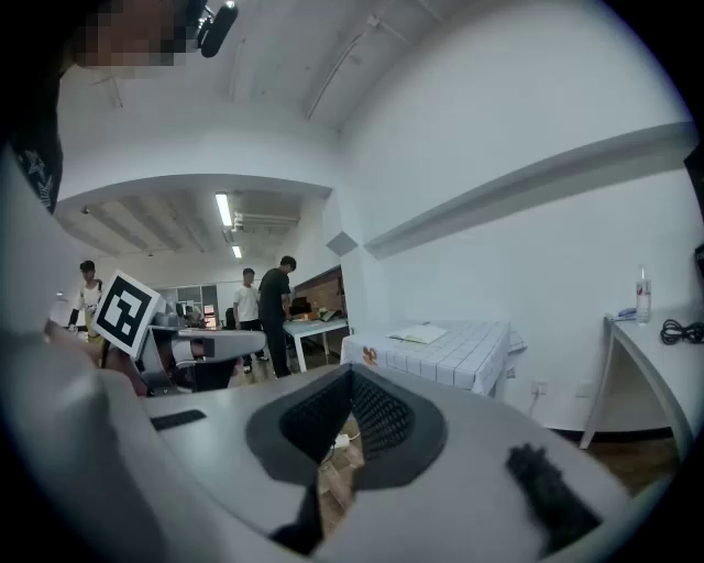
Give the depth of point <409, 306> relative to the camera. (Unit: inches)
52.9 in
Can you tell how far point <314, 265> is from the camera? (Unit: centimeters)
280.0 cm
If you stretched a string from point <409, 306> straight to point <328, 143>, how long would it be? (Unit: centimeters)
207.6 cm
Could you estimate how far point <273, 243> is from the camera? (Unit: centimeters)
513.4 cm
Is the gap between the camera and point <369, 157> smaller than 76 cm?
Nope
